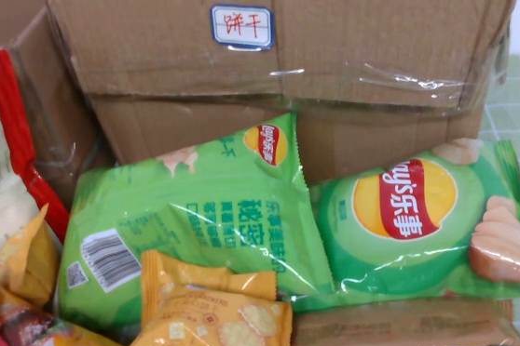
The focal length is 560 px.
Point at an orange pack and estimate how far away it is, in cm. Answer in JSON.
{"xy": [207, 337], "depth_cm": 28.5}
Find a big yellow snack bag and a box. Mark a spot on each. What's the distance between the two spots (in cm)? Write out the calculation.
Big yellow snack bag: at (29, 256), depth: about 36.1 cm
Box: at (400, 53), depth: about 33.7 cm
Gap in the image plane: about 26.3 cm
Depth gap = 36.1 - 33.7 = 2.4 cm
Distance = sqrt(gap in the image plane^2 + depth gap^2) = sqrt(26.3^2 + 2.4^2) = 26.4 cm
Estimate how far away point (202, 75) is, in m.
0.374
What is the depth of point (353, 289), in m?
0.335
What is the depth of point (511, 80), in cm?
55.2
